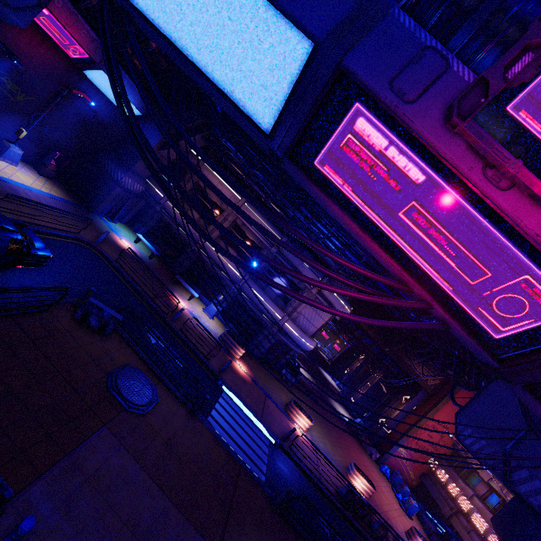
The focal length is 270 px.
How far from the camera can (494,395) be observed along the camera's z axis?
11.7 m

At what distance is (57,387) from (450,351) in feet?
68.8

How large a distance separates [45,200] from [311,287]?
752 inches

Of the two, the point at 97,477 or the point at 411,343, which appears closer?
the point at 97,477

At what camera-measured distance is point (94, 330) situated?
10875 mm

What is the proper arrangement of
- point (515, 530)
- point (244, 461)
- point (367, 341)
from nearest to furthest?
point (515, 530) → point (244, 461) → point (367, 341)

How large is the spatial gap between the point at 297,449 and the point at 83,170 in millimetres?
24470

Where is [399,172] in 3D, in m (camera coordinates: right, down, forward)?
(1.74, -1.33, 3.65)

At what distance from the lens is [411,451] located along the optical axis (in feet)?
93.1

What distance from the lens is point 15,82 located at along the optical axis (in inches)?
568

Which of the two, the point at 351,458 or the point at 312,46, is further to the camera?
the point at 351,458

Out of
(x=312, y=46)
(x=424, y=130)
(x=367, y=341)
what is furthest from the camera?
(x=367, y=341)

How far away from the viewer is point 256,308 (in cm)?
2338

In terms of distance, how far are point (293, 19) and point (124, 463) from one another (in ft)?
35.0

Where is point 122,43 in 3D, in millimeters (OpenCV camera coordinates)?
(-2790, -4294, 5117)

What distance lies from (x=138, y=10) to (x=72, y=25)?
13973 millimetres

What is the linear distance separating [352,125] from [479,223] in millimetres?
2077

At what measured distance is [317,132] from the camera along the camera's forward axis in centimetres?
400

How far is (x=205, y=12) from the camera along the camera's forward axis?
13.4 ft

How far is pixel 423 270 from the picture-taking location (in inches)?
161

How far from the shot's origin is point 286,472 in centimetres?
1425

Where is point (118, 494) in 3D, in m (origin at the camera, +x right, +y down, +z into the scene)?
(-3.92, 5.78, 6.99)

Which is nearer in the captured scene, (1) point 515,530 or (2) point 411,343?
(1) point 515,530
